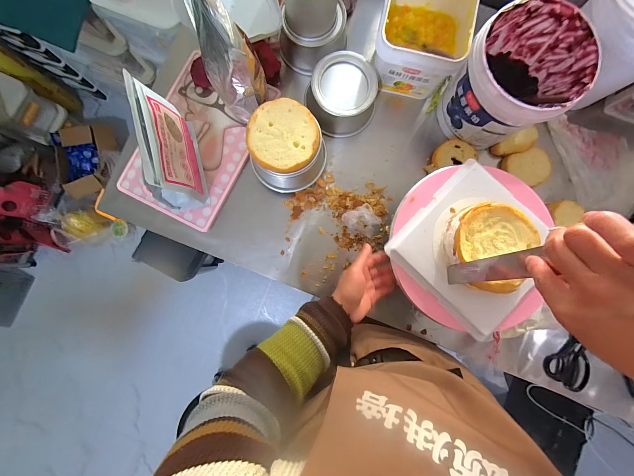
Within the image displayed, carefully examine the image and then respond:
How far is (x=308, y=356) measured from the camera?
0.386 metres

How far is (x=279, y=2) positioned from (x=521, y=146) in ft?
1.943

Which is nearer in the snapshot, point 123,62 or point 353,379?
point 353,379

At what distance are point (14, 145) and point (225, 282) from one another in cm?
103.4

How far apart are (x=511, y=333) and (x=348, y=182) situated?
18.17 inches

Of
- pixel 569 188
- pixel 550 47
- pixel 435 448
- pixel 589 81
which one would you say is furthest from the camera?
pixel 569 188

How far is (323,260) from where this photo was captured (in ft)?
1.957

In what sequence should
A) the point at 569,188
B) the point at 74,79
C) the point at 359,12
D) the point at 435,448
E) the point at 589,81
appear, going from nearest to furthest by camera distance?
the point at 435,448, the point at 589,81, the point at 569,188, the point at 359,12, the point at 74,79

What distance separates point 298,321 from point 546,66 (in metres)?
0.675

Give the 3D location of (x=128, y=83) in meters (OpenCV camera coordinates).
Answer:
(-0.302, -0.248, 0.434)

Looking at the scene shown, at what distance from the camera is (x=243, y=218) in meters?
0.596

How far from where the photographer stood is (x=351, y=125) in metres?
0.609

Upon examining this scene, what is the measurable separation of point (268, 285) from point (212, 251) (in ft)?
2.351

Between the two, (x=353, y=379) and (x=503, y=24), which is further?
(x=503, y=24)

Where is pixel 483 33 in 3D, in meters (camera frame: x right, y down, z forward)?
(0.277, -0.341, 0.449)

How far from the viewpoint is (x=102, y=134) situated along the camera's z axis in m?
1.246

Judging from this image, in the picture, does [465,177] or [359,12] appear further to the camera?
[359,12]

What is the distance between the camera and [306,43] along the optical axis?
558 millimetres

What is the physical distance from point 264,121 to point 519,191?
468 millimetres

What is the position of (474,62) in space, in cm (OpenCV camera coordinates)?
(26.6, -29.7, 45.7)

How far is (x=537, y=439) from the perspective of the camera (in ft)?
3.286

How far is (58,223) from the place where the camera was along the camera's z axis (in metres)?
1.150

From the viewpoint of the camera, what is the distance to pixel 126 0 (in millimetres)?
634
